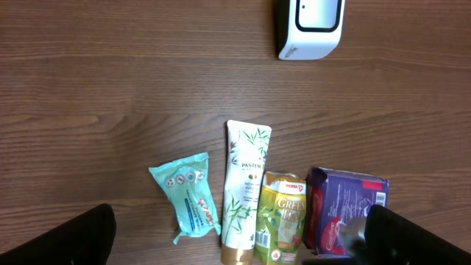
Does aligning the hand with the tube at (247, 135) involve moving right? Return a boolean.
True
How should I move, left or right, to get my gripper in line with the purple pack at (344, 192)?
Right.
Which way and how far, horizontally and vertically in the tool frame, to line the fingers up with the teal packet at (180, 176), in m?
0.080 m left / 0.134 m down.
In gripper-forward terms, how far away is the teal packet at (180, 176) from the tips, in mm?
209 mm.
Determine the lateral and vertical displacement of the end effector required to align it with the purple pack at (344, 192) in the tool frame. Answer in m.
0.165 m right / 0.170 m down.
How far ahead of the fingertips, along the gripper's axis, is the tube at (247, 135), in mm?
264 mm.
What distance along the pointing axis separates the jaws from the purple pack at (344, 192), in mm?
217 mm.
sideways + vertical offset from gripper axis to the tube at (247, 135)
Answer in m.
0.017 m right / 0.095 m down.
